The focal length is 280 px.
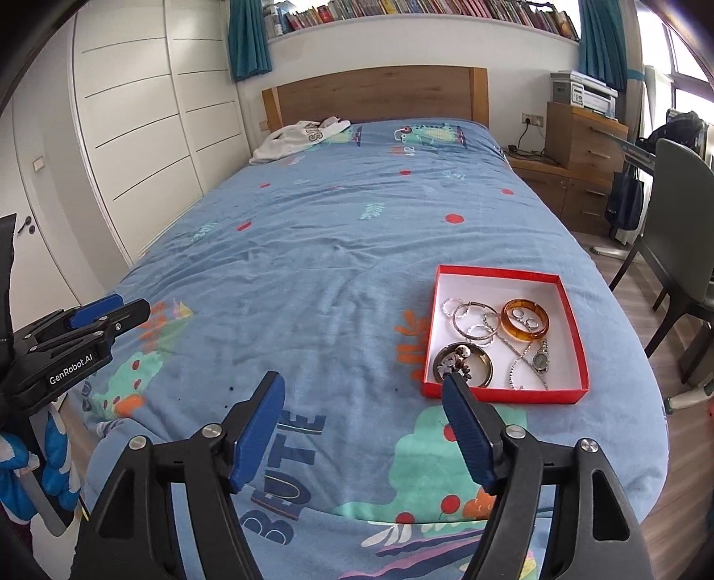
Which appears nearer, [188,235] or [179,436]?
[179,436]

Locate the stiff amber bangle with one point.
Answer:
(526, 321)

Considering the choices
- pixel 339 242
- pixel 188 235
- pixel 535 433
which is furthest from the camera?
pixel 188 235

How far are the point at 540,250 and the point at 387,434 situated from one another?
46.0 centimetres

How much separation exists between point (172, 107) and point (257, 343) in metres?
1.661

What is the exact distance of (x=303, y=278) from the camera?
480 mm

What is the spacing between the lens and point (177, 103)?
1022 millimetres

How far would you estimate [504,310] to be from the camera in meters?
0.358

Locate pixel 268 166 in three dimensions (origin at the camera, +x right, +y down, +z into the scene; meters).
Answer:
(-0.498, -0.722, 1.251)

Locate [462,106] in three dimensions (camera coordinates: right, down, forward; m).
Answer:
(0.643, -1.287, 1.361)

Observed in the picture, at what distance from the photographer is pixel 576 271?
41.5 centimetres

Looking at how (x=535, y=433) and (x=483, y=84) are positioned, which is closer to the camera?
(x=535, y=433)

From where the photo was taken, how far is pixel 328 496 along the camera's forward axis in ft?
0.779

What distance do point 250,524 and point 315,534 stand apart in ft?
0.248

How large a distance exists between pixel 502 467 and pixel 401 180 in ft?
2.880

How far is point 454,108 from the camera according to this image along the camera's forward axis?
138.5cm

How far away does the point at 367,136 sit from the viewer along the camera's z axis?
130.5 cm

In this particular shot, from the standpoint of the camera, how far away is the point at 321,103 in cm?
152.6
